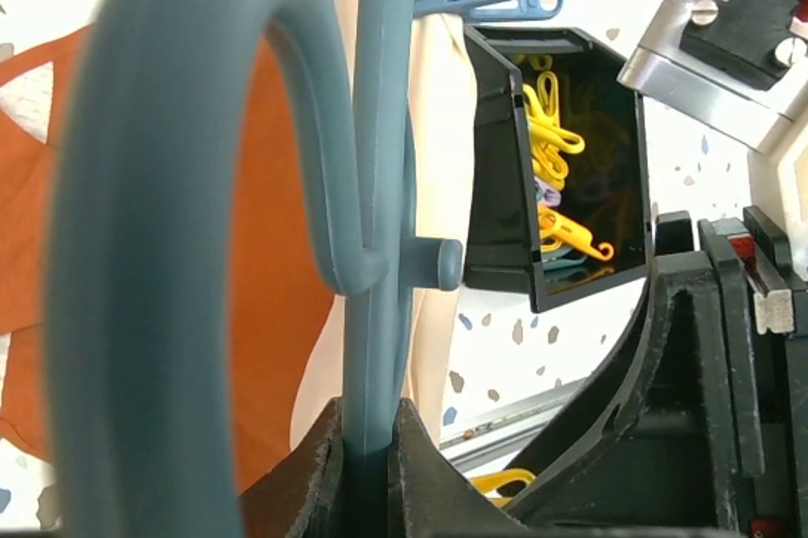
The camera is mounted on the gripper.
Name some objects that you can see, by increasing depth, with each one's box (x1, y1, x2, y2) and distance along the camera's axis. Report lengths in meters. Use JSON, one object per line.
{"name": "yellow plastic clip", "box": [538, 205, 615, 262], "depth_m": 0.402}
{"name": "black plastic bin", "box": [463, 27, 652, 312], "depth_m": 0.419}
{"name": "yellow plastic clip", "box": [529, 55, 553, 71], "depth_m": 0.419}
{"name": "yellow plastic clip", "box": [530, 143, 569, 190], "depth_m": 0.420}
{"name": "yellow plastic clip", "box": [523, 73, 585, 155], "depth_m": 0.428}

